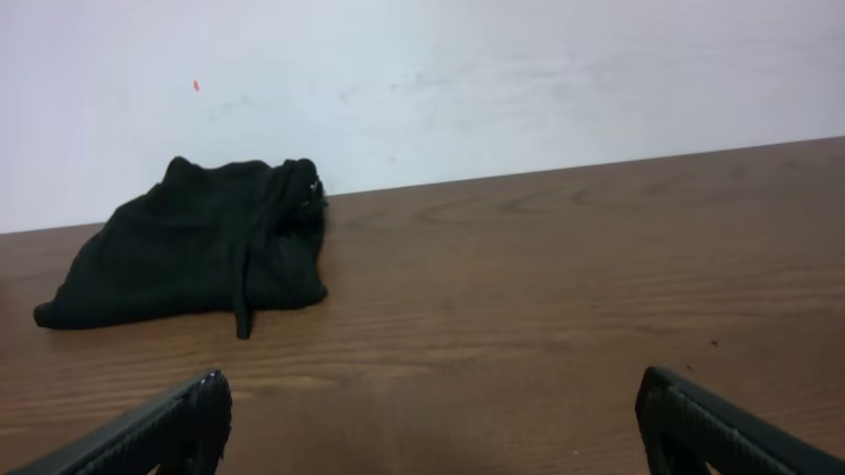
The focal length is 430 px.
forward gap from the fingertips along the gripper's pointing direction to the black soft fabric garment at (206, 246): 29.5cm
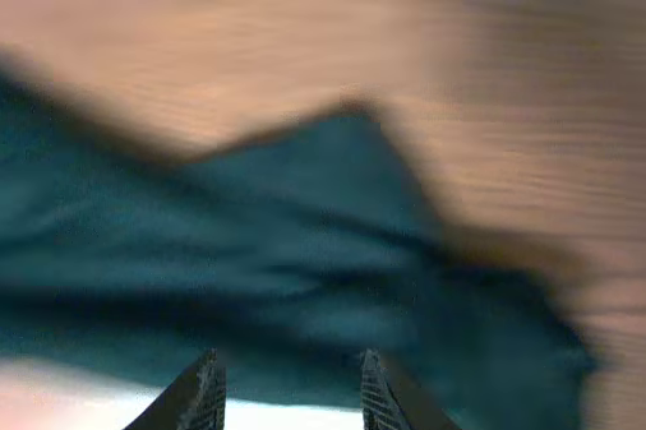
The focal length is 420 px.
forward gap from the fingertips along the gripper's pointing direction to the black soft fabric garment at (90, 259): 19.9cm
